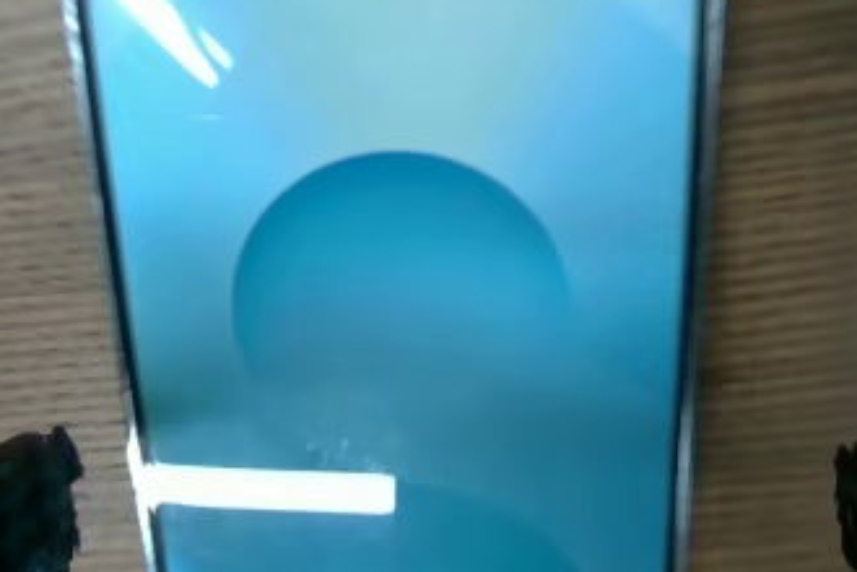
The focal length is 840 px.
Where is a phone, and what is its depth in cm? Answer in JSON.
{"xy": [401, 92], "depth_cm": 9.5}
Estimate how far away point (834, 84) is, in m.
0.101
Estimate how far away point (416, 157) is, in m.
0.098
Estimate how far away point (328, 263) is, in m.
0.102
